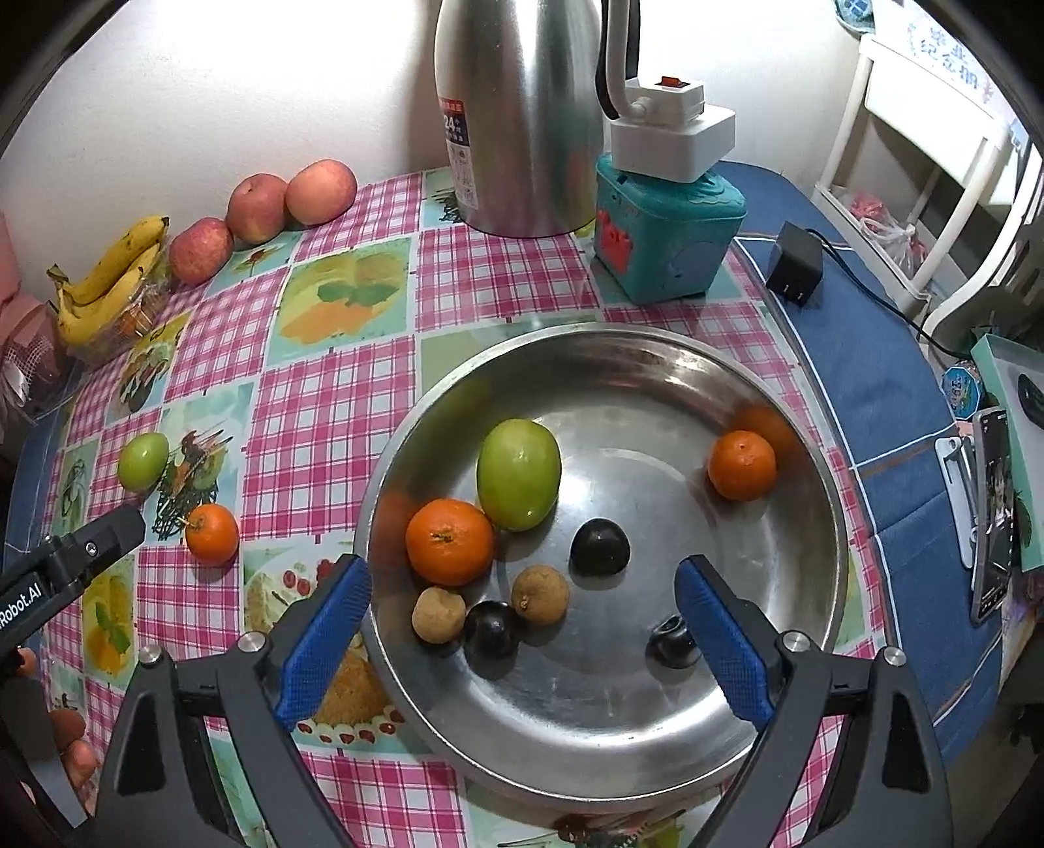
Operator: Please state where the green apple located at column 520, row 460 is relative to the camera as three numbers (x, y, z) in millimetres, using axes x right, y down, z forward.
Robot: (0, 5, 171)
